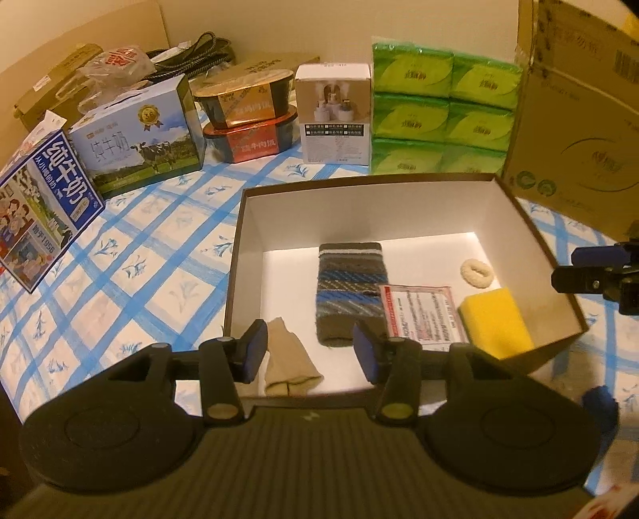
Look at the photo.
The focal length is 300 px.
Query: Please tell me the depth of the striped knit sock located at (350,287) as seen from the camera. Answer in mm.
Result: 361mm.
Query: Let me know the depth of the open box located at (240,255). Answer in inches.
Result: The depth is 11.7in.
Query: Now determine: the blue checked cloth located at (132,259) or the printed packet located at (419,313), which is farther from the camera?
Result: The blue checked cloth is the farther one.
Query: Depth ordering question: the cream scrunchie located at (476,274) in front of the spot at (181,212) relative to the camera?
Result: yes
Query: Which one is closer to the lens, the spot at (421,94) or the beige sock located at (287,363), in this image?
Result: The beige sock located at (287,363) is closer to the camera.
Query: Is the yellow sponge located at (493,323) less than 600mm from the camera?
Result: yes
